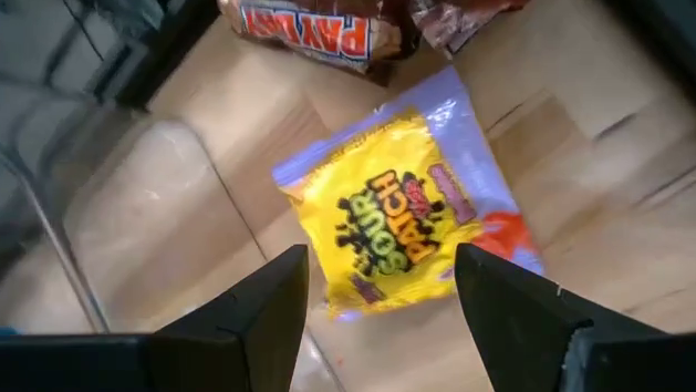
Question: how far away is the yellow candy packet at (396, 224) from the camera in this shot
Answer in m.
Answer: 0.141 meters

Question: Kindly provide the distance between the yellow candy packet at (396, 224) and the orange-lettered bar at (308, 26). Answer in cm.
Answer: 8.1 centimeters

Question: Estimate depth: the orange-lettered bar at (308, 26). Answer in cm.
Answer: 13.2 centimeters

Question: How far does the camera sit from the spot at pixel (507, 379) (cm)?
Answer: 7.7 centimeters

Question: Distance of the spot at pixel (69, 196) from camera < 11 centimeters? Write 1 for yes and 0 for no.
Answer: 0

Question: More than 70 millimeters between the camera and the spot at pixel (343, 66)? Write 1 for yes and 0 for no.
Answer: 1

